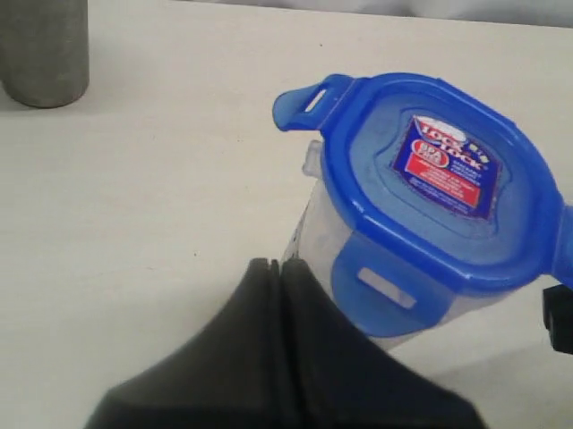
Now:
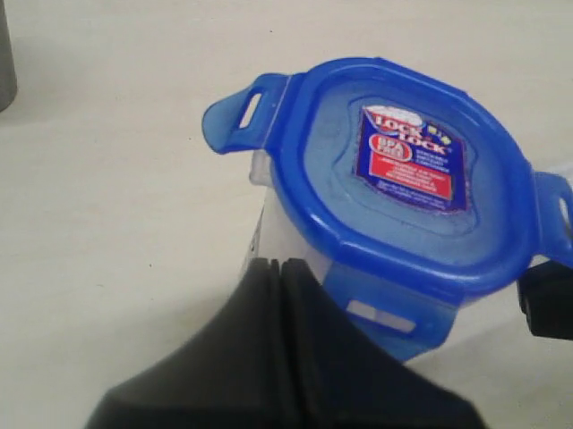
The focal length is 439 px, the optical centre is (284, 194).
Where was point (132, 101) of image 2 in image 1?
[189, 101]
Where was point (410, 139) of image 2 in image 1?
[450, 151]
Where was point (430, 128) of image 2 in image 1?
[471, 145]
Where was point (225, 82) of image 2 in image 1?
[275, 90]
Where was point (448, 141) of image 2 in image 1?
[486, 160]
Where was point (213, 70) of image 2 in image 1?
[265, 78]
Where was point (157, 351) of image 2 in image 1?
[194, 331]
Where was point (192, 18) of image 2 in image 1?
[249, 28]
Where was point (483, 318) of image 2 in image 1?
[509, 339]
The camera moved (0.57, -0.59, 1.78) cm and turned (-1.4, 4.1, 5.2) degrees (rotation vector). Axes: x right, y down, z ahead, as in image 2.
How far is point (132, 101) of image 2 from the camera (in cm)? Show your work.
Same point in image 1: (189, 101)
Lens distortion: small
Without the rotation = (189, 101) rotated by (1.4, -4.1, -5.2) degrees = (146, 99)
Shift in x = 146 - 132 = 14 px
Pixels from centre = 146 - 284 = -138 px
Depth = (focal length * move right - pixels from centre * move ahead) / shift = (439 * 0.57 - (-138) * 1.78) / 14 = (250.23 - (-245.64)) / 14 = 495.87 / 14 = 35.4 cm
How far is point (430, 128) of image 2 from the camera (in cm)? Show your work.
Same point in image 1: (471, 145)
Lens distortion: small
Without the rotation = (471, 145) rotated by (1.4, -4.1, -5.2) degrees = (430, 121)
Shift in y = 121 - 128 = -7 px, too small to triangulate
Depth ≈ 15.2 cm
